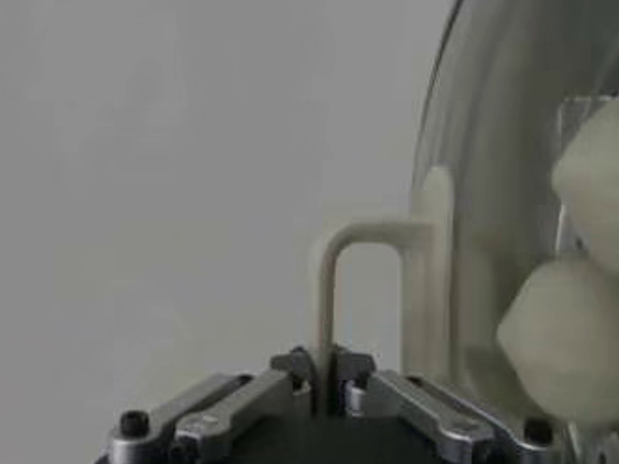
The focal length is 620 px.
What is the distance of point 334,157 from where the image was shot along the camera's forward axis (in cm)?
51.7

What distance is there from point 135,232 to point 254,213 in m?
0.10

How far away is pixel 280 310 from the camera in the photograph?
51.4cm

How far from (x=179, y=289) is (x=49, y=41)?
232 mm

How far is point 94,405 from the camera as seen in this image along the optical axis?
0.50 metres

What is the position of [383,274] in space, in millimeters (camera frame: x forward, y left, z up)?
(522, -62, -36)

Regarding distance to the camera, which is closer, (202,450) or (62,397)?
(202,450)

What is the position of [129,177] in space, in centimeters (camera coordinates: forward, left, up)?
(50.3, 14.9, 4.5)

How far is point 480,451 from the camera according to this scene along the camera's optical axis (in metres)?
0.15

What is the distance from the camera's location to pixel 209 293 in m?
0.51

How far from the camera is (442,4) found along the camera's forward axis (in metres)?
0.52

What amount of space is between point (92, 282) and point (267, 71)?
0.23 m

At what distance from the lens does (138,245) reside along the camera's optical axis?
505 millimetres

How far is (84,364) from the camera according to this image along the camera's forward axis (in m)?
0.50

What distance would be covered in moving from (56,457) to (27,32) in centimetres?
34.9

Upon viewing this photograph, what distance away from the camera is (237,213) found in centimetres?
51.0

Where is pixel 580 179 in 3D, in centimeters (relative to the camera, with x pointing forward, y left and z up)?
(23.7, -10.4, 2.0)

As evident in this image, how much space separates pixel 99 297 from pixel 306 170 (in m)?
0.20

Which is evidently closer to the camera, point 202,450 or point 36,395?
point 202,450

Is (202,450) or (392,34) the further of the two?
(392,34)

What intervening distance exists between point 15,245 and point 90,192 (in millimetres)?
74
